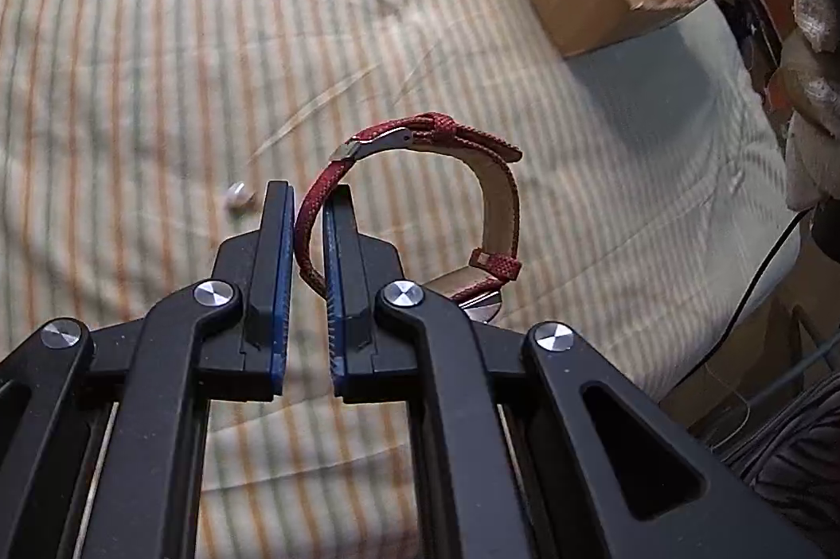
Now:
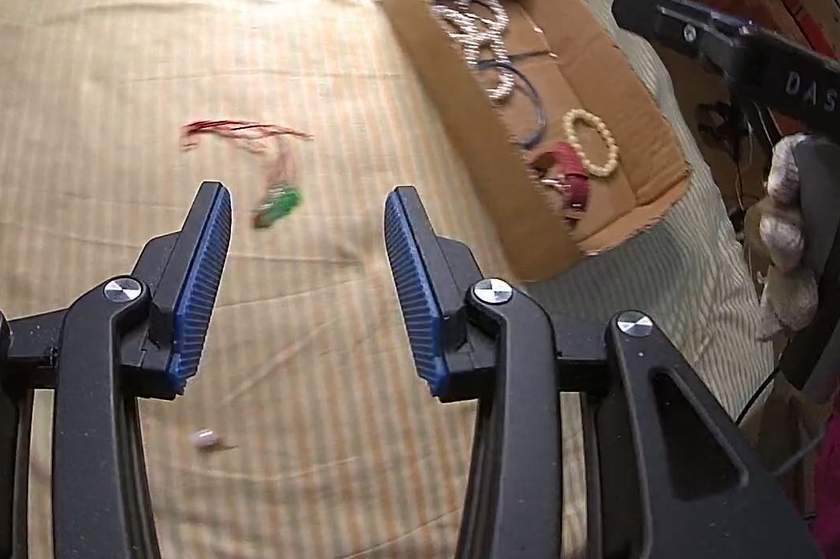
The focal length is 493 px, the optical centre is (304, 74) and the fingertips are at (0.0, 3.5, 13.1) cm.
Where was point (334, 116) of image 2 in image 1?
out of view
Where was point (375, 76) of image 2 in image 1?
out of view
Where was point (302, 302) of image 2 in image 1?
[342, 44]
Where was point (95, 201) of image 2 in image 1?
out of view
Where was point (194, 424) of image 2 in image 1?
[226, 179]
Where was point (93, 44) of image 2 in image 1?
out of view
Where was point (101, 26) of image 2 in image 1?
out of view
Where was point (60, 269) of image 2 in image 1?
[77, 10]
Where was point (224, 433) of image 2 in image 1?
[259, 190]
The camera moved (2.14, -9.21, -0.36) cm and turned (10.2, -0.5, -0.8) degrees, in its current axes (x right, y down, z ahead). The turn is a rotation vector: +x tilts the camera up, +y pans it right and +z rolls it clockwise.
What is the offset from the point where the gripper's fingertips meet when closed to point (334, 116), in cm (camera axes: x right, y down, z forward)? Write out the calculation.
Match in image 1: out of view, so can't triangulate
Depth by eye ≈ 31.6 cm
Right of the camera = (x - centre x) * depth / focal length = (334 - 304) * 31.6 / 493 = 1.9 cm
Down from the camera = (y - centre y) * depth / focal length = (116 - 74) * 31.6 / 493 = 2.7 cm
Offset = (right, down, depth) - fingertips = (1.9, 2.7, 31.6) - (0.0, 3.5, 13.1) = (1.9, -0.8, 18.5) cm
Between the fingers? no
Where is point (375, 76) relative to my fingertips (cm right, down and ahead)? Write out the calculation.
Match in image 1: out of view, so can't triangulate
Depth by eye ≈ 34.6 cm
Right of the camera = (x - centre x) * depth / focal length = (375 - 304) * 34.6 / 493 = 5.0 cm
Down from the camera = (y - centre y) * depth / focal length = (76 - 74) * 34.6 / 493 = 0.1 cm
Offset = (right, down, depth) - fingertips = (5.0, 0.1, 34.6) - (0.0, 3.5, 13.1) = (5.0, -3.4, 21.5) cm
Between the fingers? no
